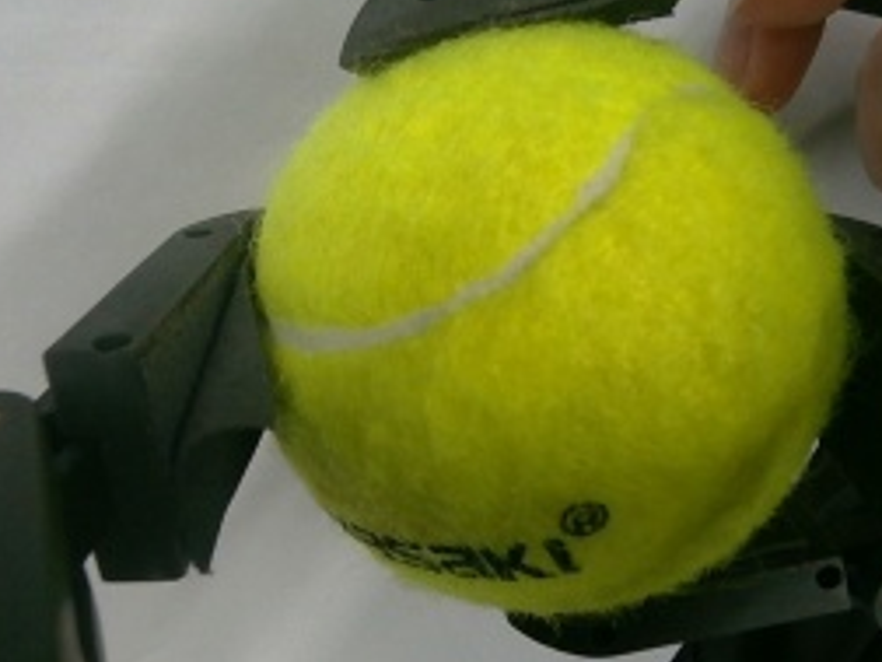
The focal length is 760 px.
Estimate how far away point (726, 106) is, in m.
0.083
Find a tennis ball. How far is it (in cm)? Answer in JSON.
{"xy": [544, 253], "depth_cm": 7.2}
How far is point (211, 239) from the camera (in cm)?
9.7
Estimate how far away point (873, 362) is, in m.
0.091
